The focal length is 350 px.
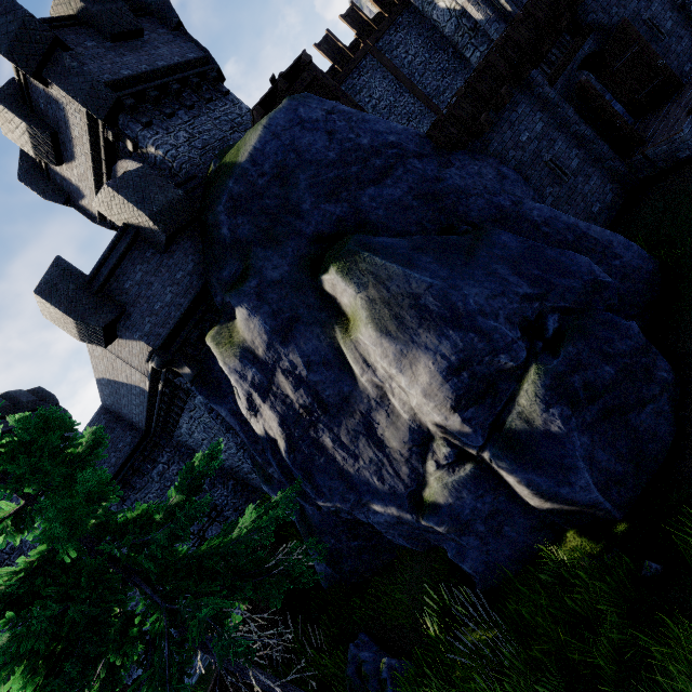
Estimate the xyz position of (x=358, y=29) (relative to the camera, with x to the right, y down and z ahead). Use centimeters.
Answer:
(61, -1562, 1709)

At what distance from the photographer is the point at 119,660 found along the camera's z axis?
19.0 ft

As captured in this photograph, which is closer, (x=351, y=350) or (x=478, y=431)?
(x=478, y=431)

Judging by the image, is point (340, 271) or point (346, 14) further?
point (346, 14)

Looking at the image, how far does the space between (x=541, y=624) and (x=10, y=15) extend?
58.2ft

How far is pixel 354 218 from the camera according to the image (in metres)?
8.32

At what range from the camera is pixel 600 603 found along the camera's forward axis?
4.59 meters

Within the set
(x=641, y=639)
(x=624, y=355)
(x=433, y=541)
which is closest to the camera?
(x=641, y=639)

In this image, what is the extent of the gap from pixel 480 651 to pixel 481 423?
3401 millimetres

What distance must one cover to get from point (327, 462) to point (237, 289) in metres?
4.55

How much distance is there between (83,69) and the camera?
9.81 m

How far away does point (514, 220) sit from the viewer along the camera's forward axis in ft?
26.0

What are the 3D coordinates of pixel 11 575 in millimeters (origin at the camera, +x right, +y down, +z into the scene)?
(-5357, 3678, 5539)

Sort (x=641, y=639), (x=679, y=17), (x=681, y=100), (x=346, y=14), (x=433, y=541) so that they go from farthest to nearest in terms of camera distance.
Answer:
(x=346, y=14), (x=679, y=17), (x=681, y=100), (x=433, y=541), (x=641, y=639)

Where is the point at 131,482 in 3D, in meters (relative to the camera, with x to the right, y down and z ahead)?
(-11.91, 7.59, 19.20)

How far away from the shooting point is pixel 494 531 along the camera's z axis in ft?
20.5

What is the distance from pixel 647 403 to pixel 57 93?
16440mm

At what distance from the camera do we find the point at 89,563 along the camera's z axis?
227 inches

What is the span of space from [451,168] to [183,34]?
1195 cm

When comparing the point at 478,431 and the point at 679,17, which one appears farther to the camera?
the point at 679,17

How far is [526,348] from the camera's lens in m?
5.70

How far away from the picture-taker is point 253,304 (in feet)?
26.6

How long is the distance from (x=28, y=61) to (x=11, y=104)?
93.8 inches
